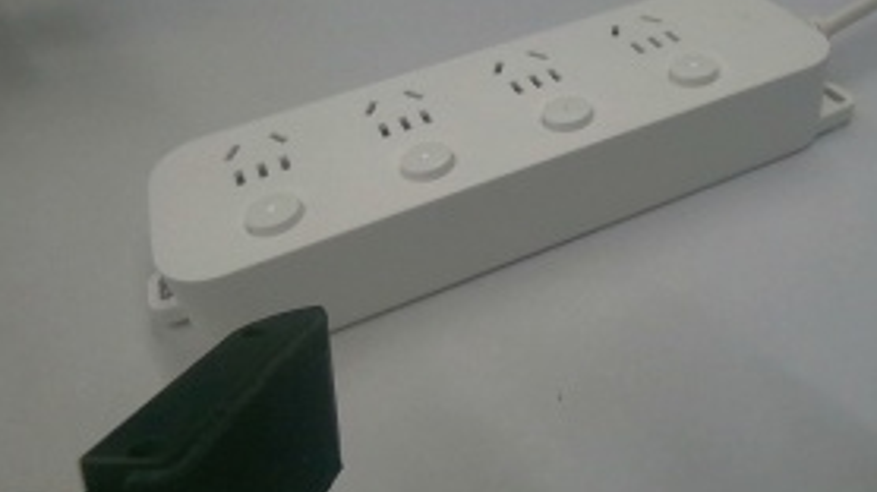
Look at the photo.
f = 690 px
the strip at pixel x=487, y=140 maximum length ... 19.4 cm
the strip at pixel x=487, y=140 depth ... 19.2 cm
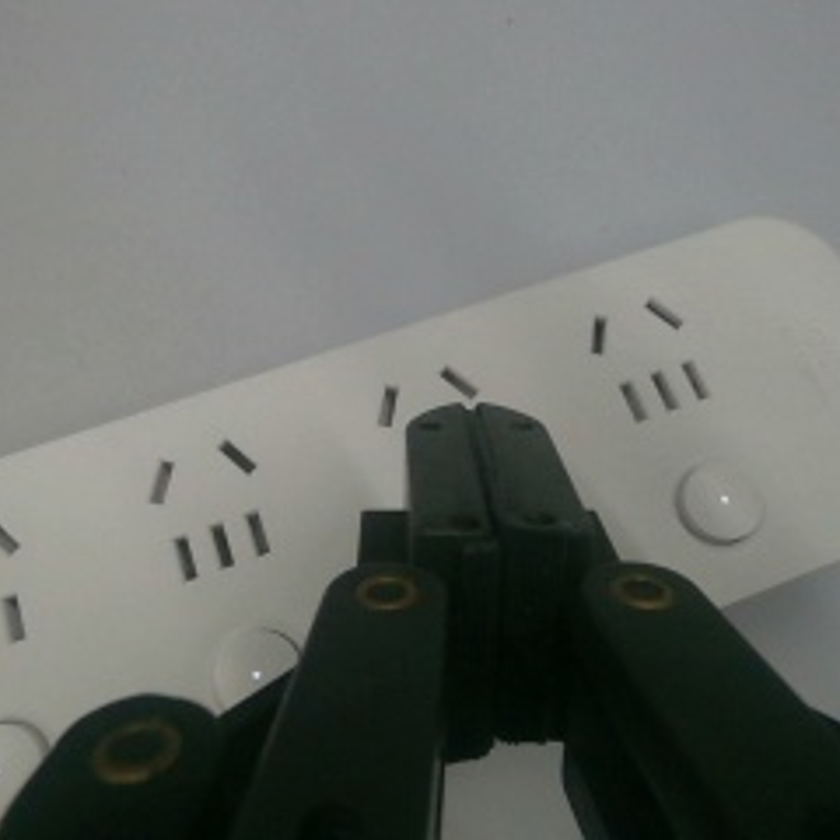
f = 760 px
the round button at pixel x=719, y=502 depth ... 13.2 cm
